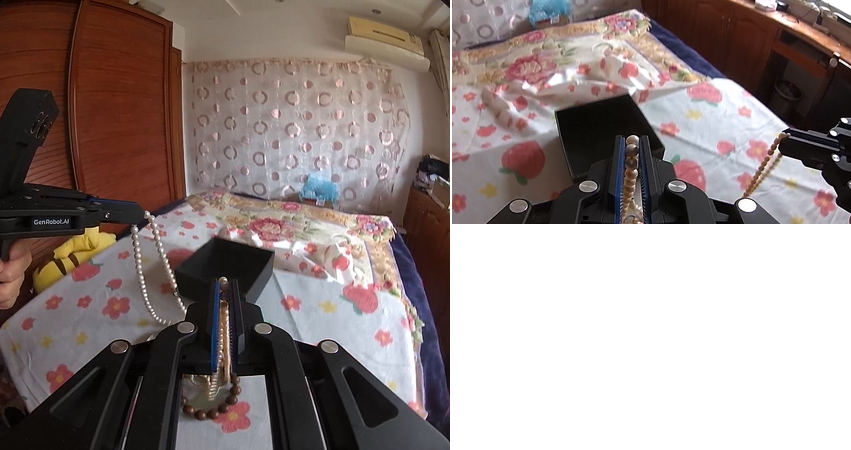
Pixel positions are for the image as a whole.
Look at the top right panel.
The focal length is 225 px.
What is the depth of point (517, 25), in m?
1.789
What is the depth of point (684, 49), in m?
1.191
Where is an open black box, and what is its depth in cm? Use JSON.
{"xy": [596, 127], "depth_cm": 36.4}
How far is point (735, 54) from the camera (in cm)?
144.3
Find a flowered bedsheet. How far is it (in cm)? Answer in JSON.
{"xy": [705, 127], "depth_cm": 38.6}
